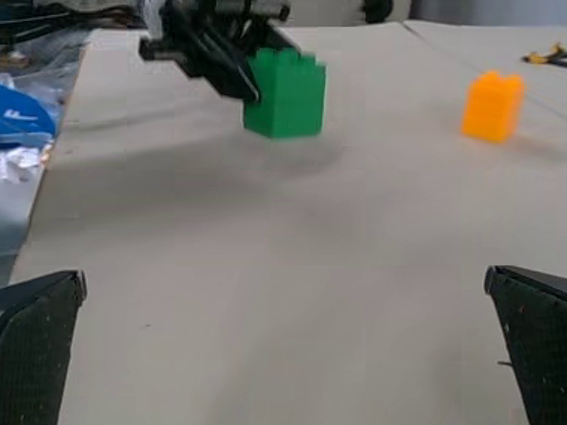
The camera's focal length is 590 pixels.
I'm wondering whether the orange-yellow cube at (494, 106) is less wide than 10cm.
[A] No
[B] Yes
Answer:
[B] Yes
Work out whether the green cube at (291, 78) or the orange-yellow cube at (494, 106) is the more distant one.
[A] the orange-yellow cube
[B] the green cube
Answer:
[A] the orange-yellow cube
